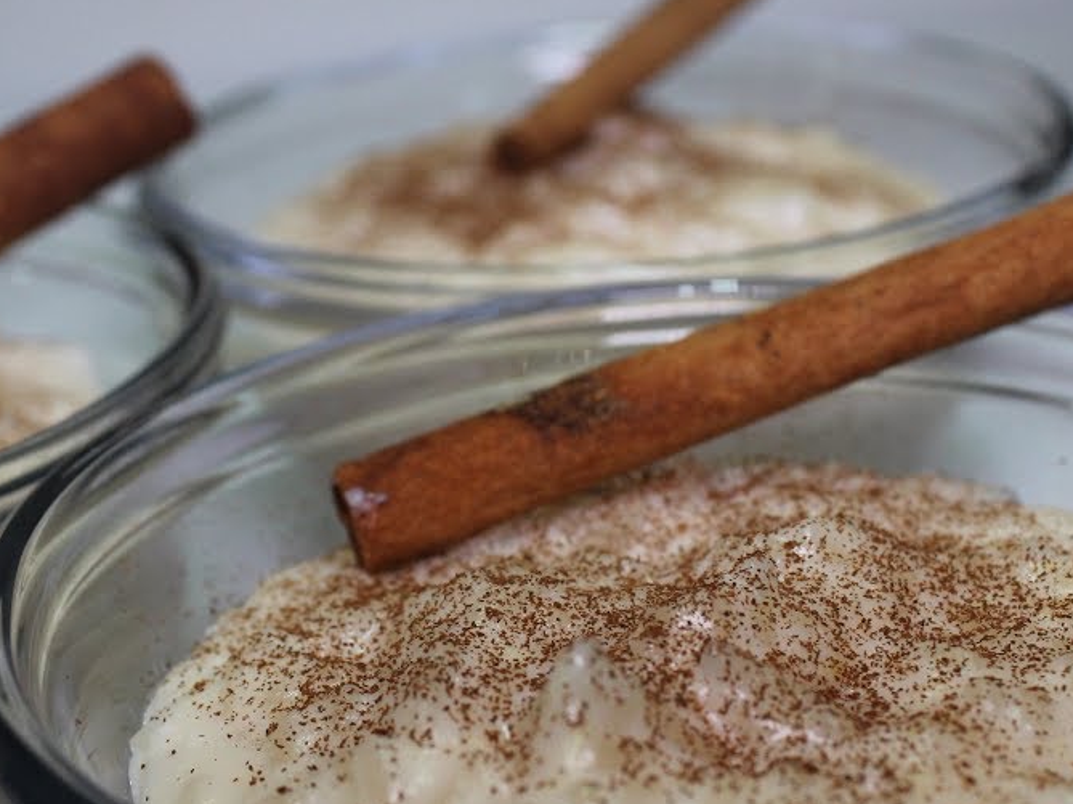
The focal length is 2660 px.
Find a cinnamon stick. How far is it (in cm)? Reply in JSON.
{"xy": [727, 379], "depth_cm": 23.0}
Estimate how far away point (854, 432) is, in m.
0.243
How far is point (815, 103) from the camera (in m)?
0.349
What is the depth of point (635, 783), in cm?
19.4
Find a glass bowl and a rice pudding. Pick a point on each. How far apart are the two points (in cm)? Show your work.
Glass bowl: at (493, 81), depth ≈ 36.3 cm
Rice pudding: at (746, 710), depth ≈ 20.0 cm
Gap across the image ≈ 6.7 cm
Depth gap = 36.3 - 20.0 = 16.3 cm
Total distance = sqrt(gap across the image^2 + depth gap^2) = sqrt(6.7^2 + 16.3^2) = 17.6 cm
